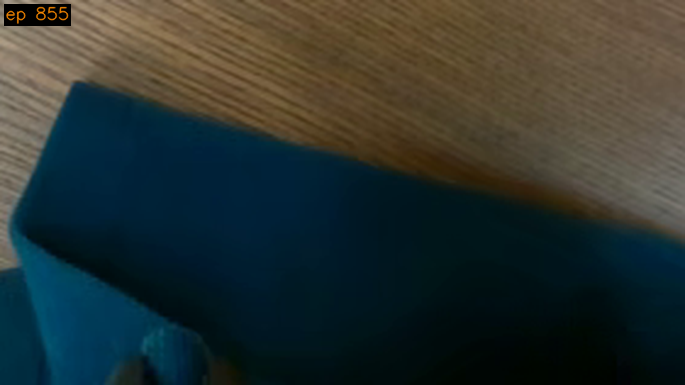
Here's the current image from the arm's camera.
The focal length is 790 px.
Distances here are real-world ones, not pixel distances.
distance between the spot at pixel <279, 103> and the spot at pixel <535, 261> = 9.1 centimetres
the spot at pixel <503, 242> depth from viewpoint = 25.3 centimetres
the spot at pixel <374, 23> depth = 23.2 centimetres
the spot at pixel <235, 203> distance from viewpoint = 22.8 centimetres
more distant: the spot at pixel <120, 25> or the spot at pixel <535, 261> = the spot at pixel <535, 261>
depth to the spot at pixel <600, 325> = 26.5 centimetres
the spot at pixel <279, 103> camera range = 23.2 centimetres
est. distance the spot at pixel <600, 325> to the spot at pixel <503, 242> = 4.1 centimetres
